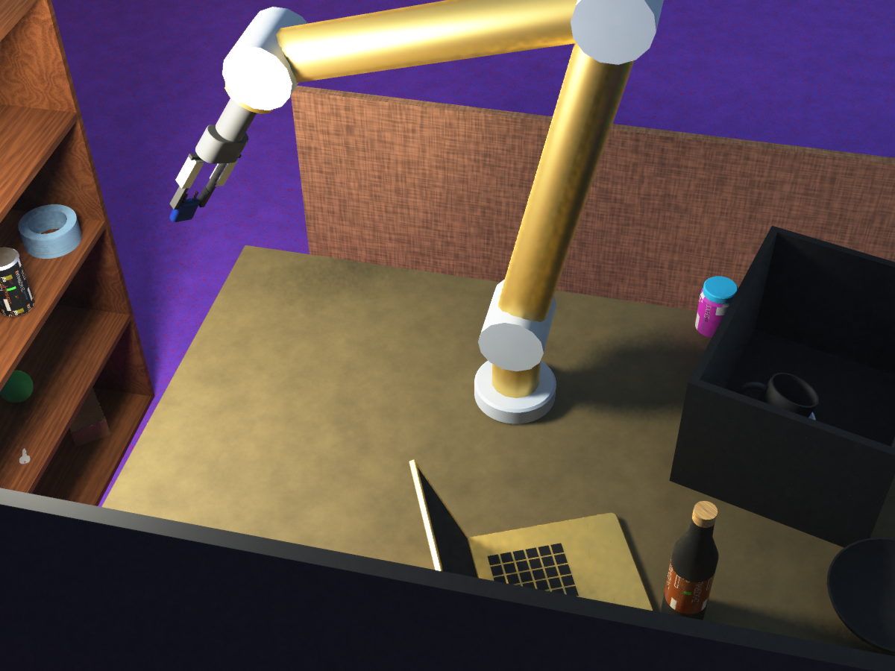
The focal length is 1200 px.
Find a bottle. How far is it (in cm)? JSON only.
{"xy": [693, 566], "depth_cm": 156.6}
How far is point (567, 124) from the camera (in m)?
1.560
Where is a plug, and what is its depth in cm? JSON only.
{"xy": [186, 209], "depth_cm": 186.6}
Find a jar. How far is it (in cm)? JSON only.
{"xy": [714, 303], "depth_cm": 202.5}
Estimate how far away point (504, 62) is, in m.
3.898
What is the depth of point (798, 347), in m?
2.059
